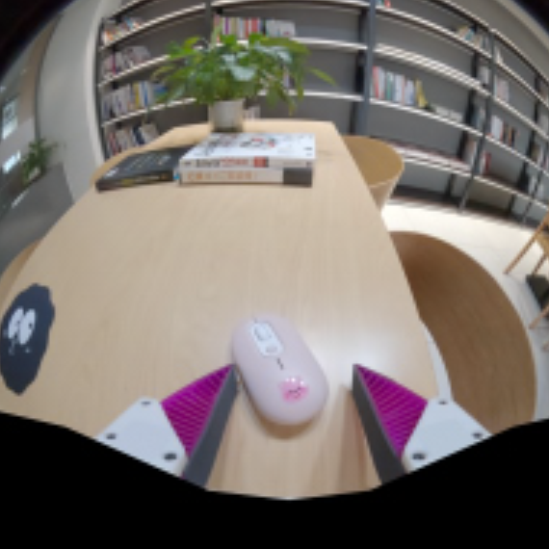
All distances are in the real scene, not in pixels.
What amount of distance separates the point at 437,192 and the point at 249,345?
8.682 ft

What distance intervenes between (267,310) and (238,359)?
7.0 cm

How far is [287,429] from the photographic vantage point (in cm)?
17.5

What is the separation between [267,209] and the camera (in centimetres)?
39.4

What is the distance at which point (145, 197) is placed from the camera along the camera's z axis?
0.444 m

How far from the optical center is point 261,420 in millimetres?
181

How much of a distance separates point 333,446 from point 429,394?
103mm

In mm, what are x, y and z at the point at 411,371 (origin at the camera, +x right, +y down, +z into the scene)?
(130, 93, 203)

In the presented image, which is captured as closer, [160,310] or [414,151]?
[160,310]

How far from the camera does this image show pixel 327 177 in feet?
1.590

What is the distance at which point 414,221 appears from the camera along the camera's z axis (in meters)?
1.764

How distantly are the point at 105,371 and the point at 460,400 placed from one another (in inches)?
19.59

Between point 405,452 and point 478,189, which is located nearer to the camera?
point 405,452

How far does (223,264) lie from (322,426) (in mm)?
213

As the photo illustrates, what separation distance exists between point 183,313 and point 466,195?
247.1cm

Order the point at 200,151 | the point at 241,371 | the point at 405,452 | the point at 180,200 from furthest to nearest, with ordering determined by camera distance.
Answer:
the point at 200,151
the point at 180,200
the point at 241,371
the point at 405,452

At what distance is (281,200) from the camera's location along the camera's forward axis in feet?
1.354

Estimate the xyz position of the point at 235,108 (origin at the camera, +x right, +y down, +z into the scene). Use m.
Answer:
(-0.112, -0.445, 0.568)

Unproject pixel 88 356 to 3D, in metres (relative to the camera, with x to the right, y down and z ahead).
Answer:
(-0.207, 0.091, 0.208)

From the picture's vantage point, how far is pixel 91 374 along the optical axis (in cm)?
19.5

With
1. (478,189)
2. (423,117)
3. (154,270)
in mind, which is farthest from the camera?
(478,189)

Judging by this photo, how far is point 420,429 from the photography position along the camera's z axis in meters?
0.075

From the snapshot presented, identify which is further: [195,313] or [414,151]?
[414,151]
